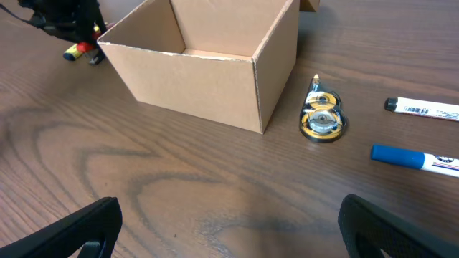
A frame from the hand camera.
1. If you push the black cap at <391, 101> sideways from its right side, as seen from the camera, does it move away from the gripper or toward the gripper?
toward the gripper
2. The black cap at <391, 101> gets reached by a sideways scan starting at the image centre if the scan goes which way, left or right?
right
